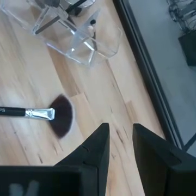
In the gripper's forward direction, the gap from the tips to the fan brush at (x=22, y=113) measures 13.3 cm.
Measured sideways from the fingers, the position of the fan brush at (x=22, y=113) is 12.8 cm to the left.
